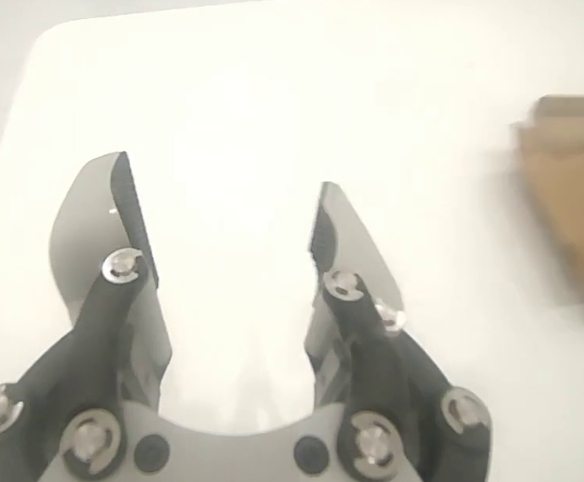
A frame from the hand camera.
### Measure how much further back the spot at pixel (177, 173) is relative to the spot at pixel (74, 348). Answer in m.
0.263

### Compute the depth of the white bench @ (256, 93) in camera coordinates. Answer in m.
0.395

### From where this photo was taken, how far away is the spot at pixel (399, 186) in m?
0.348

